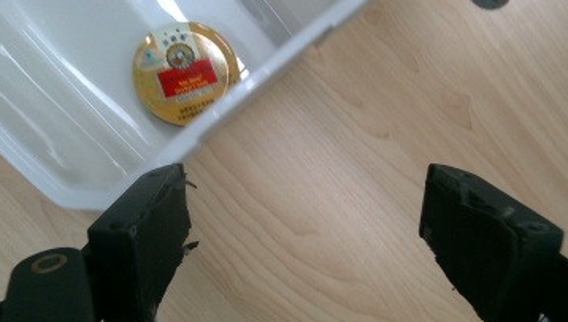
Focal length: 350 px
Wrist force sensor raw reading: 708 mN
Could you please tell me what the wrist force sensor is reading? The wrist force sensor is reading 708 mN.
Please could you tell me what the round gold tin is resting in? The round gold tin is in a white plastic tray.
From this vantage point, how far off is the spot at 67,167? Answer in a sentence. The distance between the lens and the spot at 67,167 is 235 mm.
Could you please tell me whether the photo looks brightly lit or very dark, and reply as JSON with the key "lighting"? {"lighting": "brightly lit"}
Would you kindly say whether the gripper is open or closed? It is open.
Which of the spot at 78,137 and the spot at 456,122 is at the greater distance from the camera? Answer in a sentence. Checking the spot at 78,137 against the spot at 456,122, the farther from the camera turns out to be the spot at 456,122.
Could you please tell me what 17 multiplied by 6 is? It is 102.
